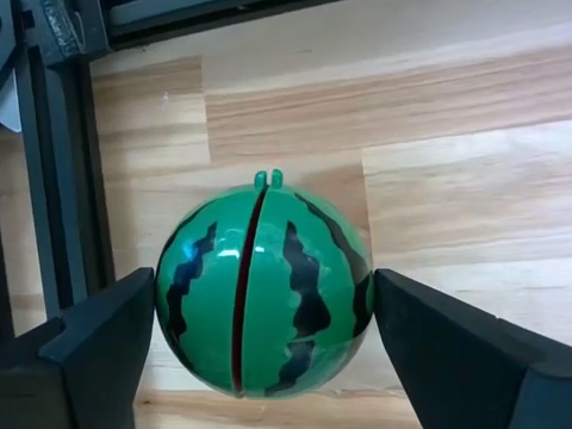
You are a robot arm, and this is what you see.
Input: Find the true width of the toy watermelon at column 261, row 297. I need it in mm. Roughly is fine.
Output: 58 millimetres
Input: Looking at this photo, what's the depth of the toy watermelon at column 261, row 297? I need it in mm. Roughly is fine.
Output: 91 millimetres
